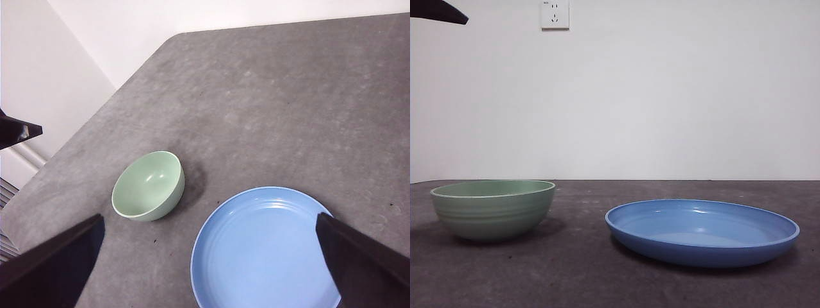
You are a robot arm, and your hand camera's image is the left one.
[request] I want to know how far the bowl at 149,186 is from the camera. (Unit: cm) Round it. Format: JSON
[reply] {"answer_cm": 57}
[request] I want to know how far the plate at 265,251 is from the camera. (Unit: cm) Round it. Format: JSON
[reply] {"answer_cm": 39}
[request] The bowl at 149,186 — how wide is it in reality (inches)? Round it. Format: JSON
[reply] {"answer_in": 5}
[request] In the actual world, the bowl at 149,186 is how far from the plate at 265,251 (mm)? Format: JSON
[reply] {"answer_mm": 274}
